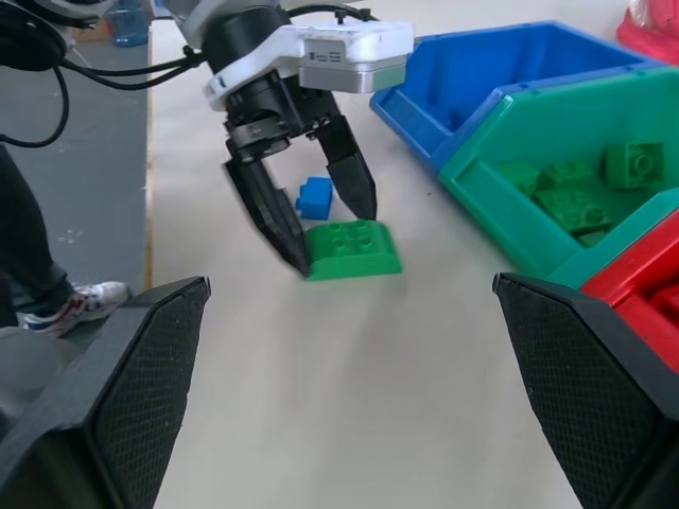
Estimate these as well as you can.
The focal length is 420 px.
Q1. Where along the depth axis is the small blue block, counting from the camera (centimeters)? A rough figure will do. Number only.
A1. 29

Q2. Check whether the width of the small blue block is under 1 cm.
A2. No

